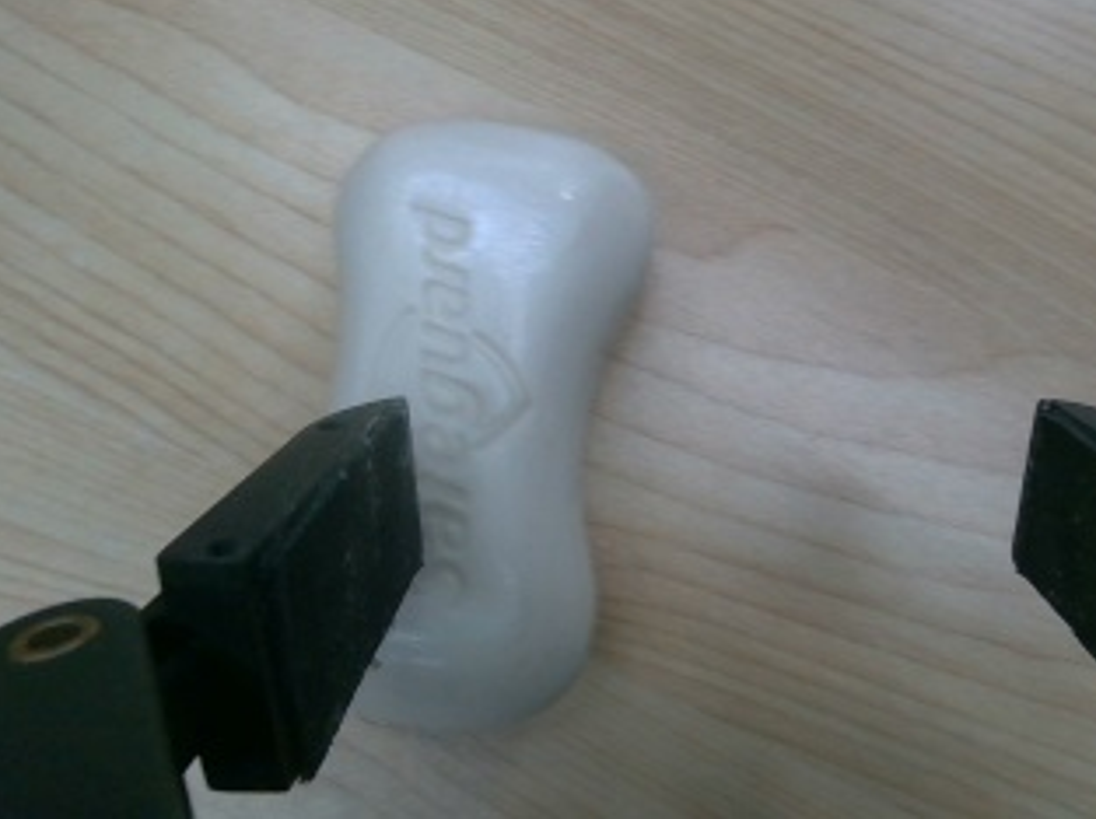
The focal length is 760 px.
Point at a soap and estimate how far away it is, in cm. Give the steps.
Pixel: (488, 383)
Endpoints: (483, 727), (495, 125)
Apparent span = √((495 − 483)² + (727 − 125)²) = 602 px
Actual span ≈ 9.1 cm
Depth = focal length × actual span ÷ apparent span = 760 × 9.1 ÷ 602 = 11.5 cm
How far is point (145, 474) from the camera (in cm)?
13.4
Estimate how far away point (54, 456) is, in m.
0.134
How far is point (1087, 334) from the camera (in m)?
0.141
